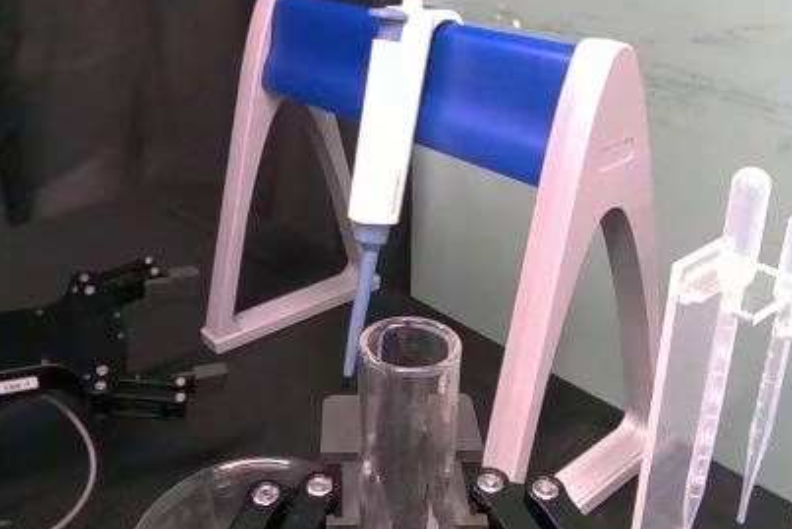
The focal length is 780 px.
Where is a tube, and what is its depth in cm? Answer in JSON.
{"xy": [411, 354], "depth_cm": 14.4}
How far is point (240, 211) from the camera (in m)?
0.59
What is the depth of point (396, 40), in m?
0.41
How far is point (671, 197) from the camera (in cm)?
78.9
